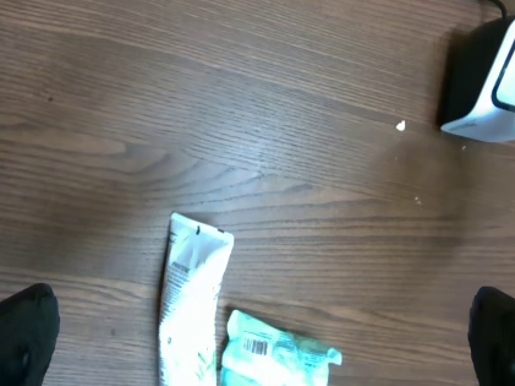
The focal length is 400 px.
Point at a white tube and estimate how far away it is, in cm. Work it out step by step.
Location: (201, 244)
Edges: (161, 298), (216, 304)
Apparent size = √((216 - 161)² + (304 - 298)²) = 55 px
True size ≈ 4.7 cm
Distance = focal length × true size / apparent size = 400 × 4.7 / 55 = 34.2 cm
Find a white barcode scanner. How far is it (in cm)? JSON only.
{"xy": [510, 60], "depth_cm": 38.2}
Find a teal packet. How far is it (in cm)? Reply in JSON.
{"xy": [272, 357], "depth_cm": 35.8}
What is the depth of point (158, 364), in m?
0.370
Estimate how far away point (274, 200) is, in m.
0.399
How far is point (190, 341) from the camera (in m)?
0.337
